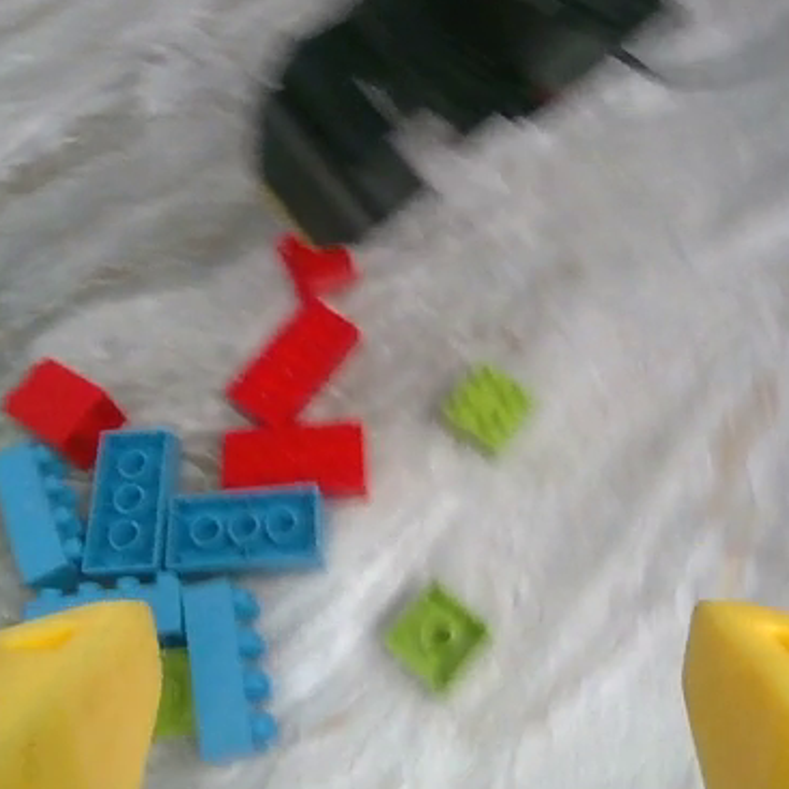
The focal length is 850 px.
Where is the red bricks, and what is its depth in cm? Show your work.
Position in the image: (295, 456)
Edge pixels: (222, 460), (364, 460)
Size in the image = 364 - 222 = 142 px
True size ≈ 6.3 cm
Depth = focal length · true size / size in the image = 850 · 6.3 / 142 = 37.7 cm
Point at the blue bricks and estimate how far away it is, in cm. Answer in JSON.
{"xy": [173, 512], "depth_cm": 35.8}
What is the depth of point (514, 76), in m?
0.26
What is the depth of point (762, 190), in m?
0.46
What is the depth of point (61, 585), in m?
0.35
